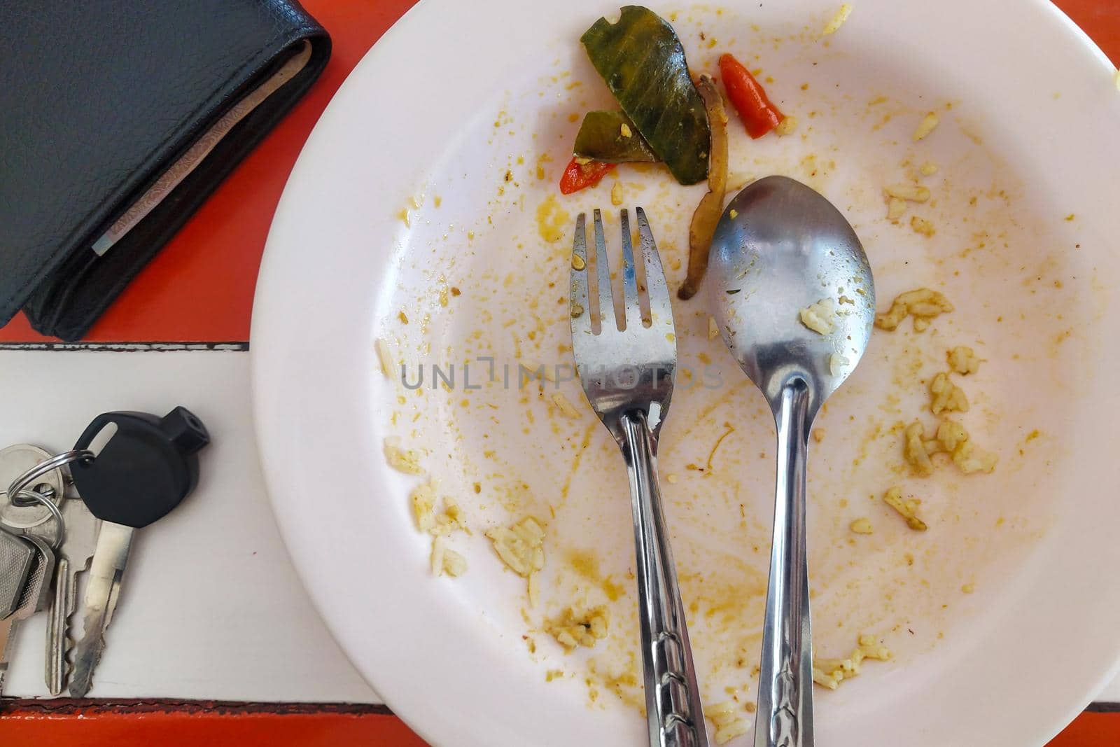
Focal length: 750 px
Input: How far should the jaws open to grab the green leaf at pixel x=654, y=86? Measure in metres. Digits only.
Output: 0.020
Input: open gripper how much for the metal key at pixel x=128, y=506? Measure in metres. Digits only.
Output: 0.026
Input: The metal key at pixel x=128, y=506 or the green leaf at pixel x=654, y=86: which one's larger?
Output: metal key
Input: What distance separates the spoon bowl at pixel x=785, y=281 from the camera? Measure in metres. Digits only.
Output: 0.199
Input: How far from the camera would you say the red chili pepper slice at pixel x=748, y=97 is? Measure in metres. Digits only.
Output: 0.204
Input: Judging true size rather than image size, which is larger, the red chili pepper slice at pixel x=748, y=97 or the spoon bowl at pixel x=785, y=281?
Output: spoon bowl
Input: How much is the width of the spoon bowl at pixel x=785, y=281? Measure in metres. Digits only.
Output: 0.043
